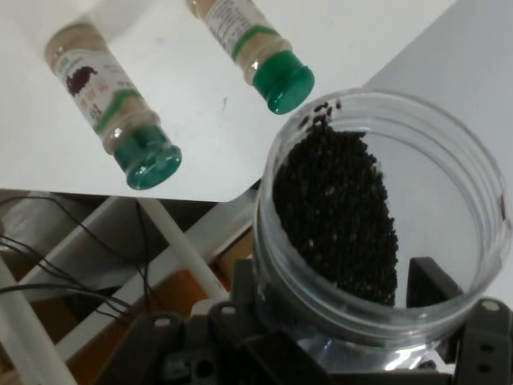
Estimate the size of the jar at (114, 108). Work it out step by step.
Physical size ≈ 10.9 cm
Endpoints: (62, 29), (163, 180)
Apparent size = √((163 − 62)² + (180 − 29)²) = 182 px
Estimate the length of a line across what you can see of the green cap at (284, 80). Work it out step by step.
Physical size ≈ 3.2 cm
Endpoints: (266, 100), (302, 63)
Apparent size = √((302 − 266)² + (100 − 63)²) = 52 px
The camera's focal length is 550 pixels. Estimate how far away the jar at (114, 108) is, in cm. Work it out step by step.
Depth = focal length × physical size ÷ apparent size = 550 × 10.9 ÷ 182 = 32.9 cm
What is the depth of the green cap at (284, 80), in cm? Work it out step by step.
Depth = focal length × physical size ÷ apparent size = 550 × 3.2 ÷ 52 = 33.8 cm
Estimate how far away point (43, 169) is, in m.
0.441
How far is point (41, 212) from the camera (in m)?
1.475
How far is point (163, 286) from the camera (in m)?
1.304
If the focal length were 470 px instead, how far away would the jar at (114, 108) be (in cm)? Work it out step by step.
Depth = focal length × physical size ÷ apparent size = 470 × 10.9 ÷ 182 = 28.1 cm
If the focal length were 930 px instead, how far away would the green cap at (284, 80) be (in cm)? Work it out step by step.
Depth = focal length × physical size ÷ apparent size = 930 × 3.2 ÷ 52 = 57.2 cm
